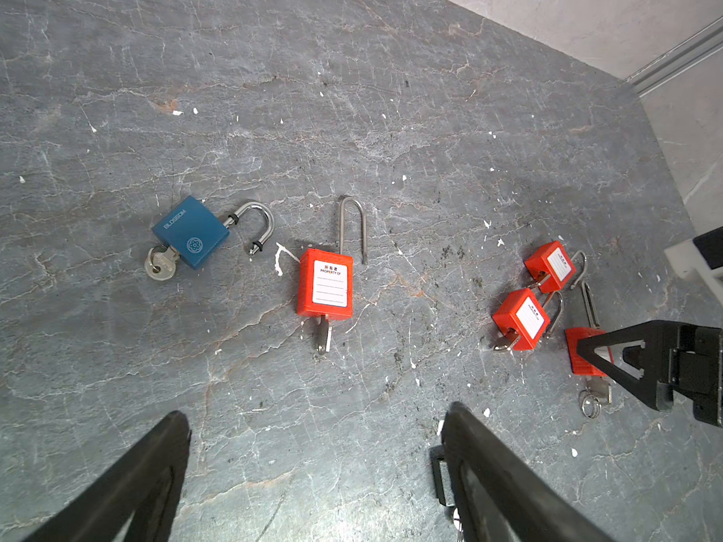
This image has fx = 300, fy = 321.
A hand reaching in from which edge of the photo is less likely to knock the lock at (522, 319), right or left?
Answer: left
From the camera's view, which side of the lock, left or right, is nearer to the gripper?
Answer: left
